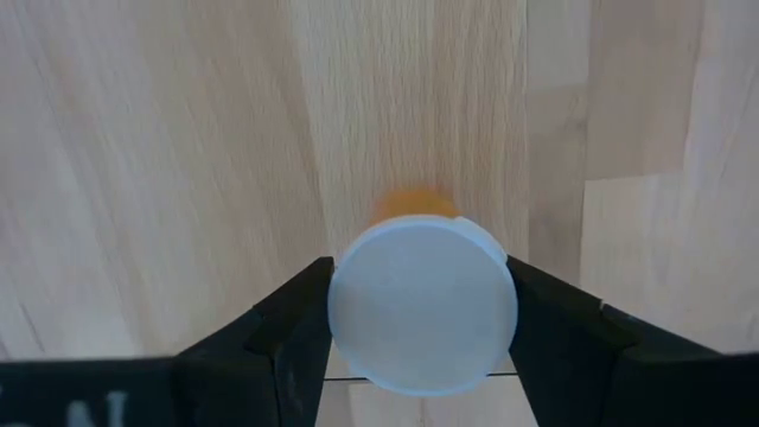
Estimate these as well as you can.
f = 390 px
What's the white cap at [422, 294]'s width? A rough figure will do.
~4 cm
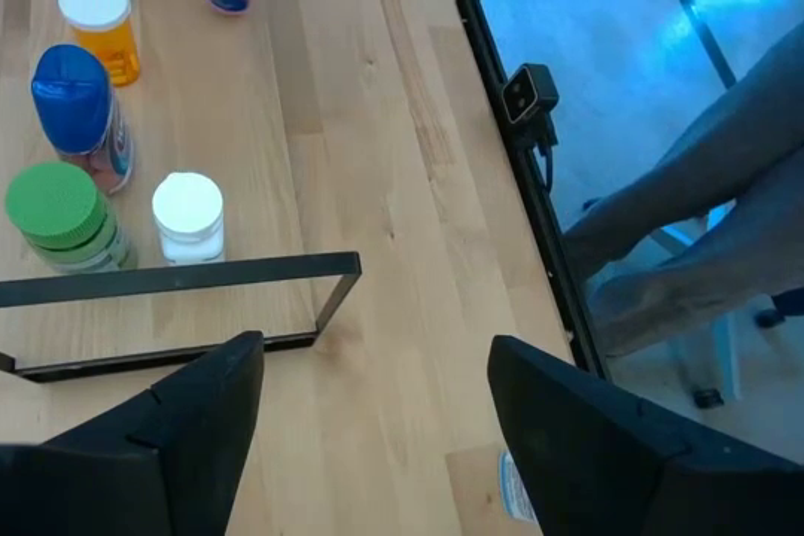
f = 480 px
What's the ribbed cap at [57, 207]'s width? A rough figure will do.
~4 cm
